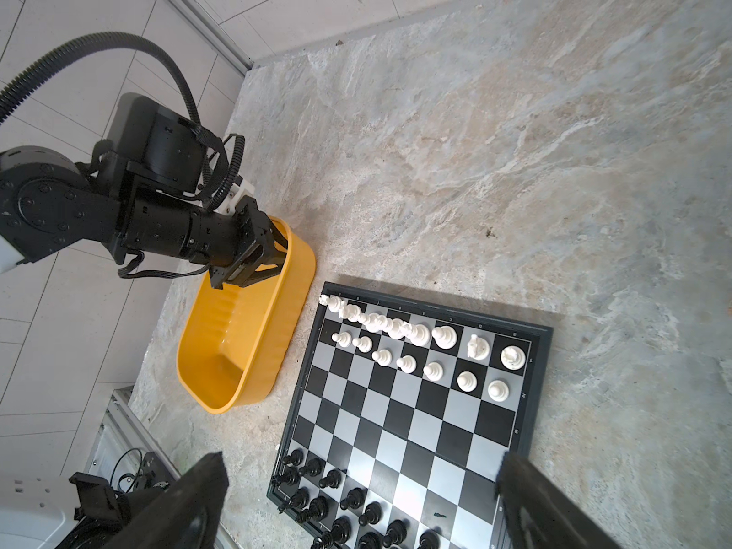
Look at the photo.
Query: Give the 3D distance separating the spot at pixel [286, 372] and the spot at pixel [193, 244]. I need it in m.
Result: approx. 0.193 m
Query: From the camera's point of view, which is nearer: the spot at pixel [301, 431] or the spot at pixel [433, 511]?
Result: the spot at pixel [433, 511]
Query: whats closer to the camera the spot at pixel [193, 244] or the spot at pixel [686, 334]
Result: the spot at pixel [686, 334]
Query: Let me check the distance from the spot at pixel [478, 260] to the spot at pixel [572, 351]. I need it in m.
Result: approx. 0.112 m
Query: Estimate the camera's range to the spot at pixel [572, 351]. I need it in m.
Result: approx. 0.257 m
